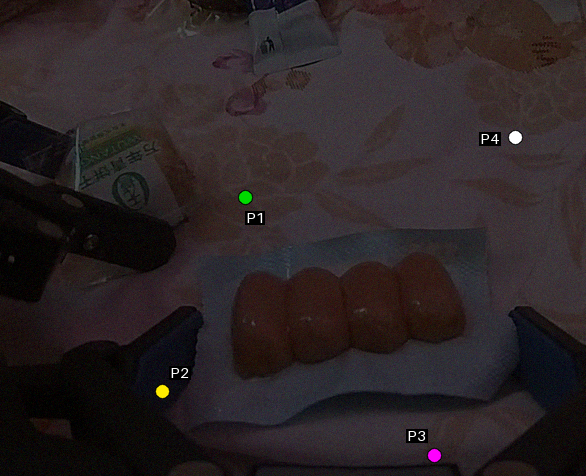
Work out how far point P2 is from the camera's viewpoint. ~4 inches
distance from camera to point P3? ~4 inches
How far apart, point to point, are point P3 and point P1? ~4 inches
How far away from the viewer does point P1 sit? ~8 inches
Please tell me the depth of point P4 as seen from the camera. ~8 inches
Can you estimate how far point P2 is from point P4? ~6 inches
